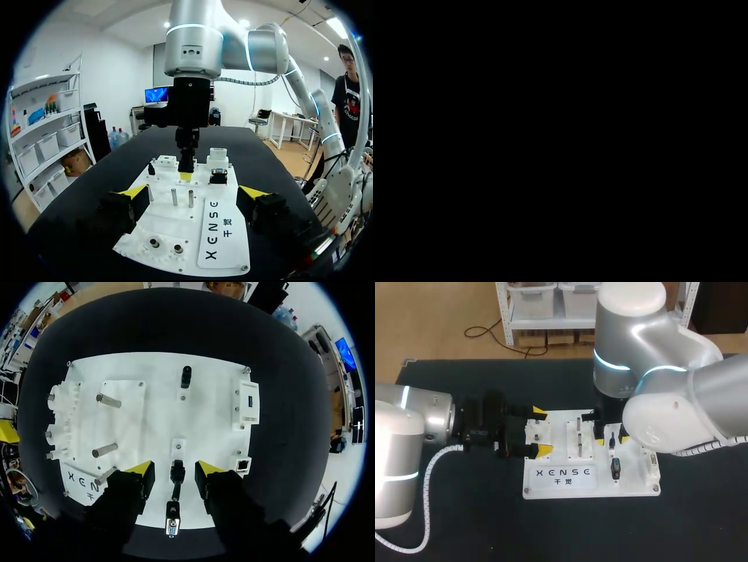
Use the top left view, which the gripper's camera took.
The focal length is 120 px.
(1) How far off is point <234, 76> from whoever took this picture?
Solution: Estimated at 2.5 meters.
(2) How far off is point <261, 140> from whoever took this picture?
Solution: Estimated at 0.6 meters.
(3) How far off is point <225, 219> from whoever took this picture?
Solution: Estimated at 0.2 meters.
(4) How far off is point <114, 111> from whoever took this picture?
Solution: Estimated at 2.0 meters.
